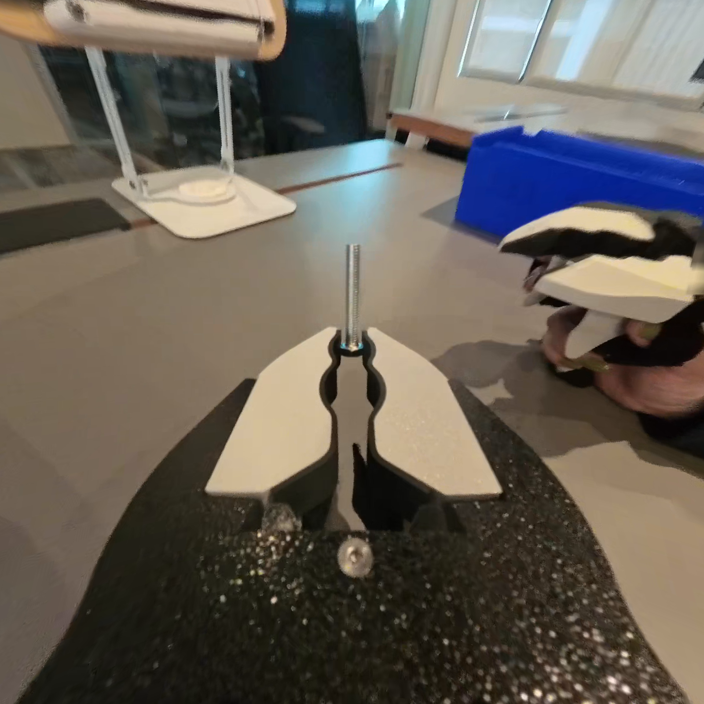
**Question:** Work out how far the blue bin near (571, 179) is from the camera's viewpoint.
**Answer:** 33.1 centimeters.

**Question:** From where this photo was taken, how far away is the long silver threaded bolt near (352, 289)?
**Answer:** 11.6 centimeters.

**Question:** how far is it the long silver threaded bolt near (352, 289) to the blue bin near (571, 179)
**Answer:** 36.9 centimeters.

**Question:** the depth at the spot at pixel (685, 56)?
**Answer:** 237.0 centimeters.

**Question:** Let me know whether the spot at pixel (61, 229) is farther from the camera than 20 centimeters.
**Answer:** Yep.

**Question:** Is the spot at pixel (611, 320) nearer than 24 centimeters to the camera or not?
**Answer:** Yep.

